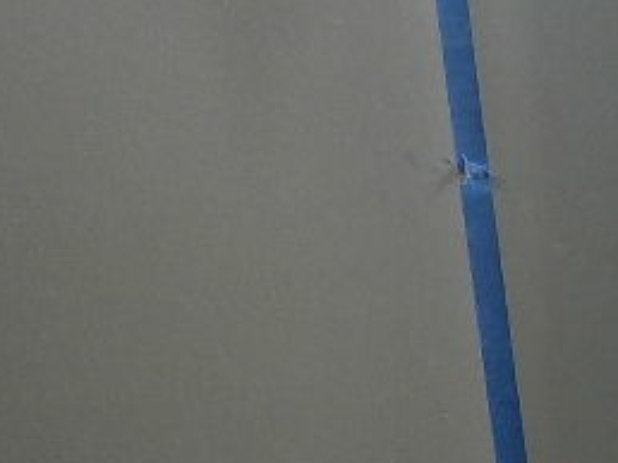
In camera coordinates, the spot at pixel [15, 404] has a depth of 14.4 inches.
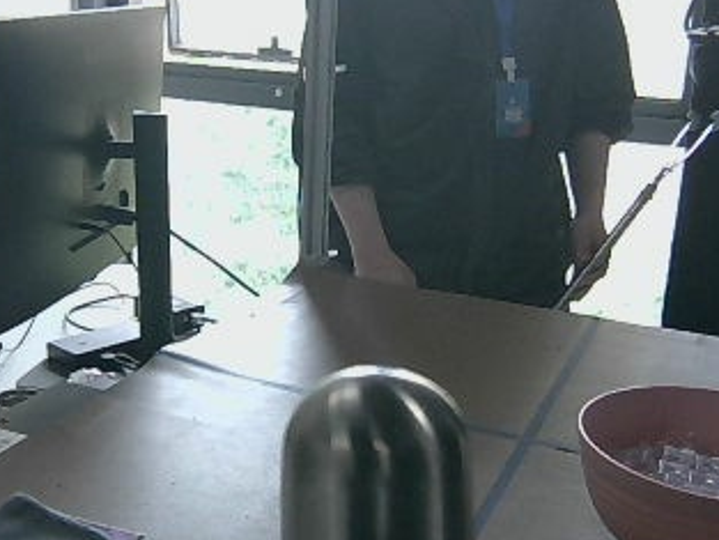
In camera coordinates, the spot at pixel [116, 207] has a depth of 52.0 inches.
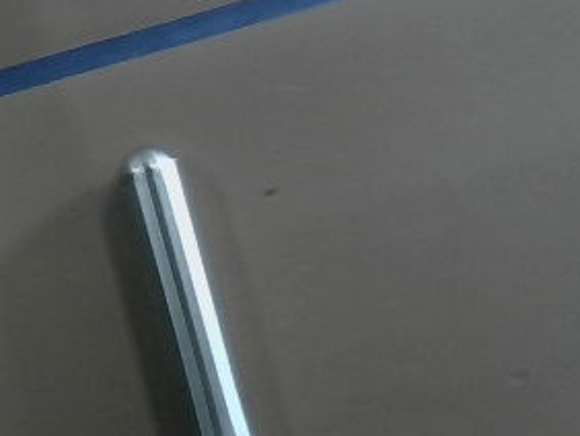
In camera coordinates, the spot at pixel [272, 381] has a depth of 14.2 inches.
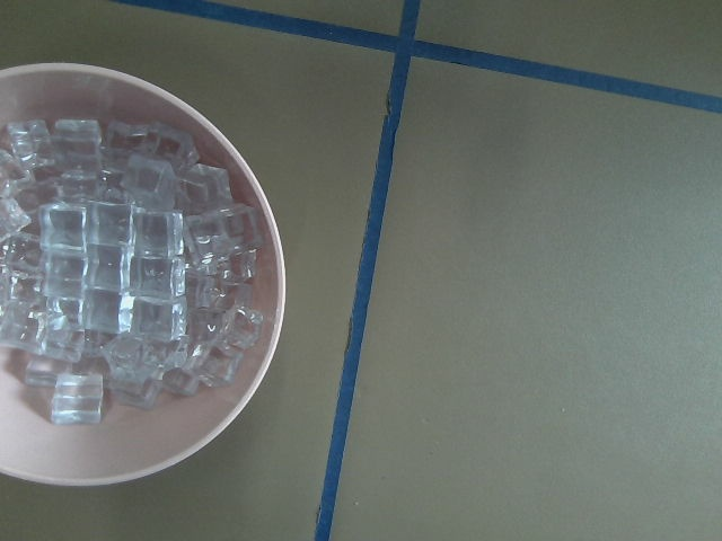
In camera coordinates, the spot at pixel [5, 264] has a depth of 11.4 inches.
